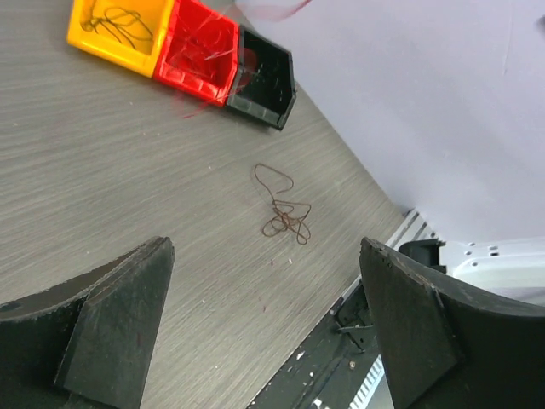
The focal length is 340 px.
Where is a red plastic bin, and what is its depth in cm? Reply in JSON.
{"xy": [197, 63], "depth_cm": 63.1}
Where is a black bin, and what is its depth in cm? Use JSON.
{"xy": [261, 94], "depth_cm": 67.9}
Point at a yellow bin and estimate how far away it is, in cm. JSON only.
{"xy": [123, 31], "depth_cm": 56.3}
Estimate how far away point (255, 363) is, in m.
0.41
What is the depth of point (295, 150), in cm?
66.7
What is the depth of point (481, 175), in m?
0.68
